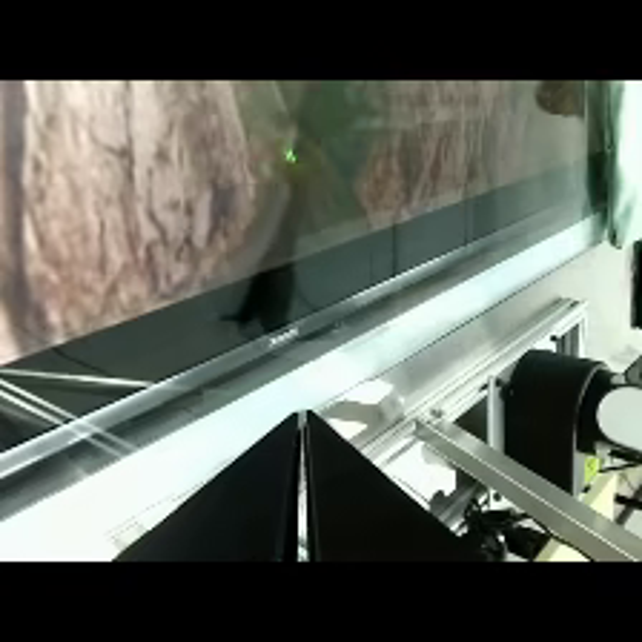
Compute the depth of the spot at 285,141 in camera coordinates. (in meters) Round it.
=> 0.45 meters from the camera.
Checking: how far is the spot at 55,374 from the spot at 609,176, in meters? Round it.
=> Roughly 0.70 meters in a straight line.
From the camera's point of view, which is nearer: the spot at 454,242 or the spot at 609,176?
=> the spot at 454,242
Need depth of the spot at 408,480 from the camera. (in meters) Round it.
=> Close to 0.59 meters.
Which is further off, the spot at 623,164 or the spot at 236,348?
=> That would be the spot at 623,164.
Tell me if the spot at 55,374 is nearer to the camera than 0.5 meters. (yes/no)
=> yes
